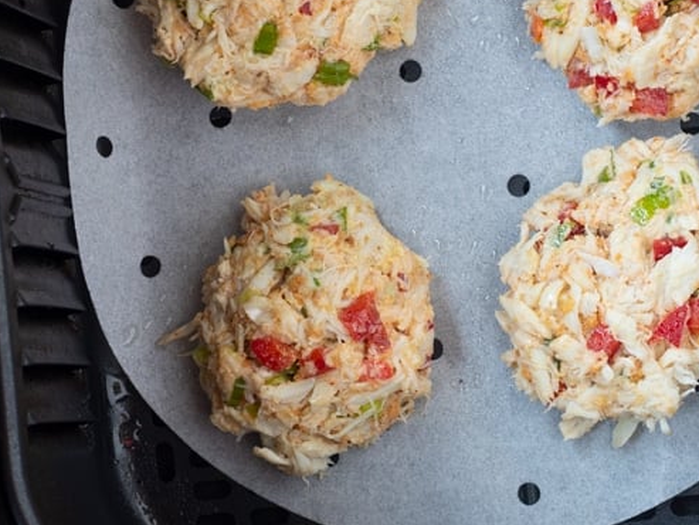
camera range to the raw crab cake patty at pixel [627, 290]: 0.546 m
